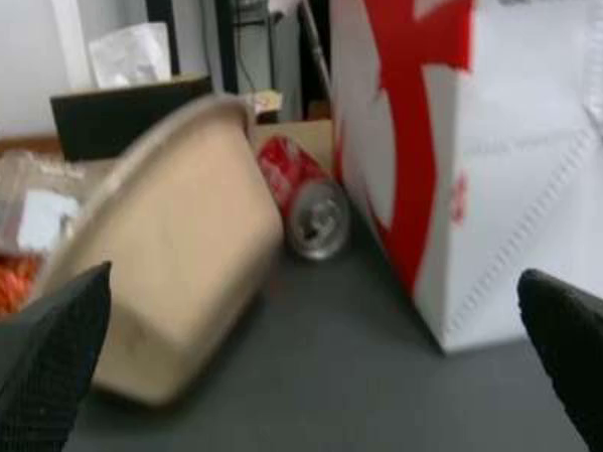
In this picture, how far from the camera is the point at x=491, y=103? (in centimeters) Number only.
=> 27.1
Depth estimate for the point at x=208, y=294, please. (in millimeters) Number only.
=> 256
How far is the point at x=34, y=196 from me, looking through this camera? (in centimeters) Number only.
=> 49.3
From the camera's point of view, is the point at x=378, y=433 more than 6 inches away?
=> yes
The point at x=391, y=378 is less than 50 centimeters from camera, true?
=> yes
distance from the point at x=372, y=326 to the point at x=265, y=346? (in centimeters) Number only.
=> 7.5
